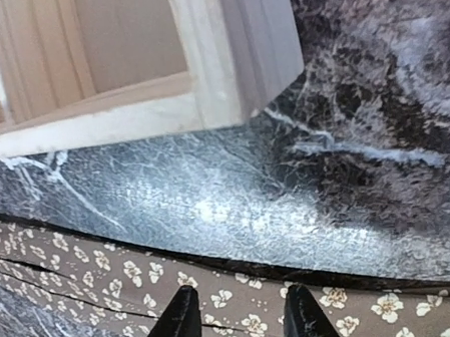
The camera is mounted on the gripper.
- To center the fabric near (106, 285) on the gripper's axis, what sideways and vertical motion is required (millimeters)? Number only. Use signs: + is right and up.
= (-73, -59)
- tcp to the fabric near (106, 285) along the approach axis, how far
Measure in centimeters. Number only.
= 4.6
